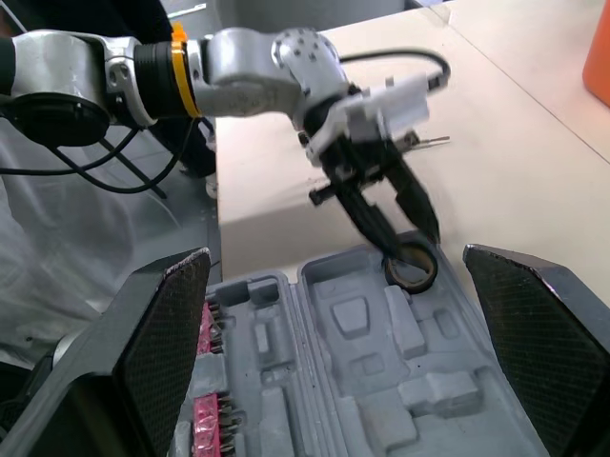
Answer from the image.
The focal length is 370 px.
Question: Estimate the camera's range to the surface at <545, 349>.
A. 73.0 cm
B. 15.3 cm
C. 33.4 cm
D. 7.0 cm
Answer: D

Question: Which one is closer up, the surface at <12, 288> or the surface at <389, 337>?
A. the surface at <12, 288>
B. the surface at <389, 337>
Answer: B

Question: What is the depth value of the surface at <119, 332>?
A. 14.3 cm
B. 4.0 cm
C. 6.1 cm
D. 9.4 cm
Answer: C

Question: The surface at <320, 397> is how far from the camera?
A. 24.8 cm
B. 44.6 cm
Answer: A

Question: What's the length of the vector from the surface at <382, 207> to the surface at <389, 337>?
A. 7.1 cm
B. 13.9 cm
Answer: B

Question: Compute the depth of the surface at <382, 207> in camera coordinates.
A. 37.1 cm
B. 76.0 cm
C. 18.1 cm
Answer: A

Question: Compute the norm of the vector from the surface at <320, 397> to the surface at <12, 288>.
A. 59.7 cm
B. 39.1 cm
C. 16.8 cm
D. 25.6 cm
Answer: A

